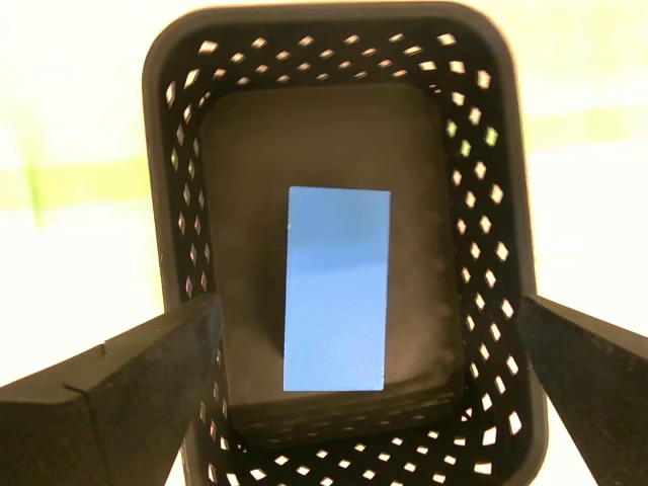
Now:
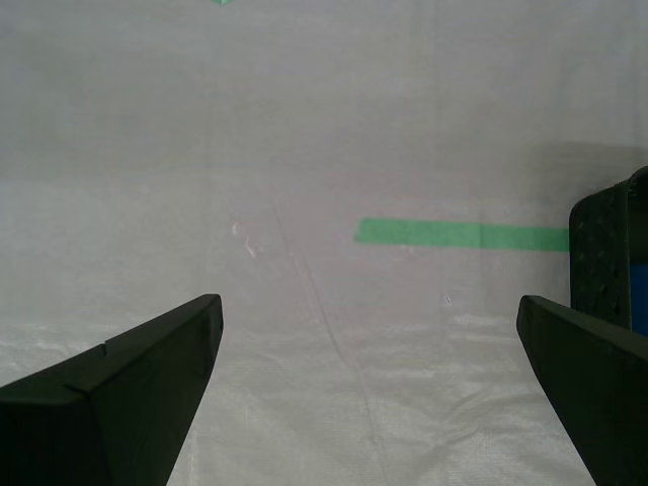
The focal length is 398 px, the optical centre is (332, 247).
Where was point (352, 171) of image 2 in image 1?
out of view
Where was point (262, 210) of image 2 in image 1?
out of view
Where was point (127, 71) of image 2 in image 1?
out of view
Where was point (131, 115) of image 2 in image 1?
out of view
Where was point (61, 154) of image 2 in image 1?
out of view
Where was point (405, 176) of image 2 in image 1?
out of view
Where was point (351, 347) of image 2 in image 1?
out of view
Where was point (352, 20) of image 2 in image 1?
out of view
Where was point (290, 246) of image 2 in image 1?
out of view
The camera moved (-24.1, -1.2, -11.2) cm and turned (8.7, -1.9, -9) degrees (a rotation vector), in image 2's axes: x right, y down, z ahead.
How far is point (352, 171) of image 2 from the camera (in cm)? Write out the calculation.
In image 1: out of view, so can't triangulate
Depth ≈ 29.7 cm
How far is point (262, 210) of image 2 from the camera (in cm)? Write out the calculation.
In image 1: out of view, so can't triangulate
Depth ≈ 28.7 cm
